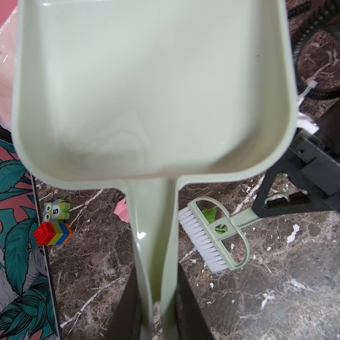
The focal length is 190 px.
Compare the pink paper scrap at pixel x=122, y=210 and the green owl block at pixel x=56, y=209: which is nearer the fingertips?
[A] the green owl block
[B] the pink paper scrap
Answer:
B
